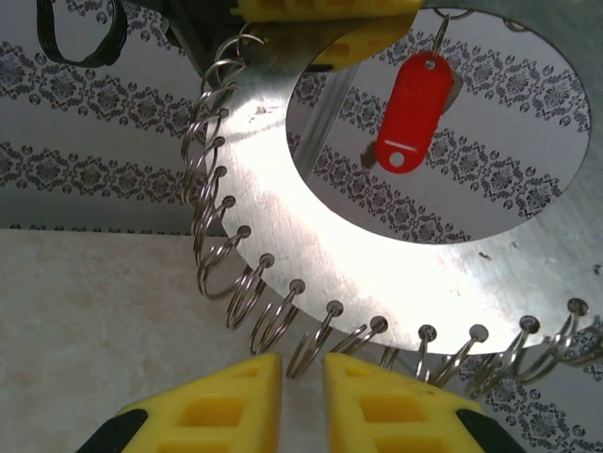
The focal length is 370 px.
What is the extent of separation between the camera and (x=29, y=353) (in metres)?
0.373

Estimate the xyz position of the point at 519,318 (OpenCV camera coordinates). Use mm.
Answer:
(54, 22, 91)

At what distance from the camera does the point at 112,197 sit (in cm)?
65.4

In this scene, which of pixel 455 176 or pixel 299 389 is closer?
pixel 299 389

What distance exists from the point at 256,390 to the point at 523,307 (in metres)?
0.068

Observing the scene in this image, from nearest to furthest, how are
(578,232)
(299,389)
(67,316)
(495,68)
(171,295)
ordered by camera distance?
(578,232), (67,316), (299,389), (171,295), (495,68)

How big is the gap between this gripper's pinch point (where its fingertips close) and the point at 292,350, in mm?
472

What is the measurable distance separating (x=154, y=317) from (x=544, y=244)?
48.5 cm

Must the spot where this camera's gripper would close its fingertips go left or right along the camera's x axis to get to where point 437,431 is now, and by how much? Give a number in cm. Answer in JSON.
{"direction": "right", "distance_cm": 2.1}

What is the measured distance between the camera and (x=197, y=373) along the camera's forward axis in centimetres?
43.9

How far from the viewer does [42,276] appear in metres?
0.469

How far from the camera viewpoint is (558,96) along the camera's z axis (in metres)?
0.527

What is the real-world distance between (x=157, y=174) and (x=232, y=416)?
67.6 centimetres

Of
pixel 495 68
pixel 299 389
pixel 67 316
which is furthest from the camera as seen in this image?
pixel 495 68

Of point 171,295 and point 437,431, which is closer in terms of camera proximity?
point 437,431

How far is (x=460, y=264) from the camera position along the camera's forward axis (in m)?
0.097

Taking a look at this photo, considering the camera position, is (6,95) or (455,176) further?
(455,176)

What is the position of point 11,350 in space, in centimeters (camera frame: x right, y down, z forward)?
(-29.1, 12.0, 36.8)

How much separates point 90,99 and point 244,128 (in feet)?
1.810

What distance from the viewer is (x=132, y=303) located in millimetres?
496

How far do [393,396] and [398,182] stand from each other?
0.668m

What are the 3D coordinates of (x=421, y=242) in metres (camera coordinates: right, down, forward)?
(0.215, 0.021, 0.664)

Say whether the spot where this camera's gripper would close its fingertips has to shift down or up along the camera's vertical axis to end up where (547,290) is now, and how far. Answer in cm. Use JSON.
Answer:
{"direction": "up", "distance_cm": 2.0}

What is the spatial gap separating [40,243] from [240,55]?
529 mm

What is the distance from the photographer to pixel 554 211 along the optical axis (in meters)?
0.096

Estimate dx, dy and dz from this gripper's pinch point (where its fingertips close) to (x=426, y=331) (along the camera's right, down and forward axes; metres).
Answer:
(0.031, -0.009, 0.002)

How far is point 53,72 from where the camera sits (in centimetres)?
51.0
